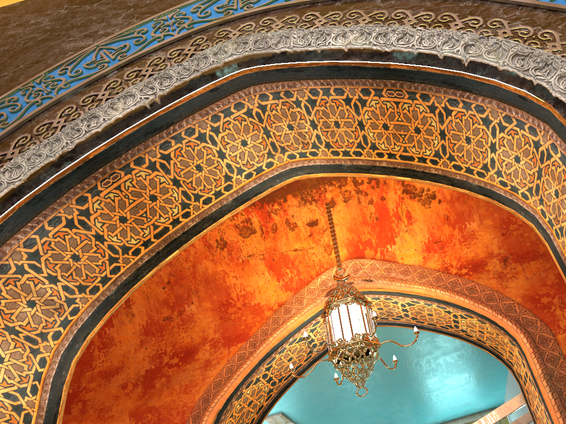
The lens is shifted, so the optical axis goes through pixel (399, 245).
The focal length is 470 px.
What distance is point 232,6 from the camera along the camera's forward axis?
3.78 meters

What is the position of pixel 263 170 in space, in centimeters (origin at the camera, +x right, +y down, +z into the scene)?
(-113, -63, 396)

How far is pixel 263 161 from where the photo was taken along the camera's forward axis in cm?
390

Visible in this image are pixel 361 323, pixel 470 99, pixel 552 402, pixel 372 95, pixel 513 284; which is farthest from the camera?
pixel 513 284

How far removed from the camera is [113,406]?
549 centimetres

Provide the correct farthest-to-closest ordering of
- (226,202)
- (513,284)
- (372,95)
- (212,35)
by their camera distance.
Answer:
(513,284)
(226,202)
(212,35)
(372,95)

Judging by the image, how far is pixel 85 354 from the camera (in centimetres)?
587

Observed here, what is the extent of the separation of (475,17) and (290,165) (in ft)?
6.17

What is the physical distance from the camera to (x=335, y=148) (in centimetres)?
385

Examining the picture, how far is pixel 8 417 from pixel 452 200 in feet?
15.0

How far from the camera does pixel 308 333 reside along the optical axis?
603 centimetres

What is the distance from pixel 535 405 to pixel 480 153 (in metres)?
3.35

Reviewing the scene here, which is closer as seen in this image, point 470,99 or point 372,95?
point 470,99

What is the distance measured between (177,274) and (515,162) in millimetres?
4516

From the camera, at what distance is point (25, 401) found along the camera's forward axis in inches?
118

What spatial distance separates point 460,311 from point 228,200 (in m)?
3.04

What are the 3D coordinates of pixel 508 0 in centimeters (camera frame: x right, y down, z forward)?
(73, -166, 318)

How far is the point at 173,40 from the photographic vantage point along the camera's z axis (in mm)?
3617

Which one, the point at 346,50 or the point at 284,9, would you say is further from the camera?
the point at 284,9

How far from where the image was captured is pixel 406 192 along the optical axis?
19.1 ft

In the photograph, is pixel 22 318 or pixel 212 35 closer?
pixel 22 318

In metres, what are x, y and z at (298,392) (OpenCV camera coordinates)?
(-1.67, 2.57, 8.25)

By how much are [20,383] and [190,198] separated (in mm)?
1625
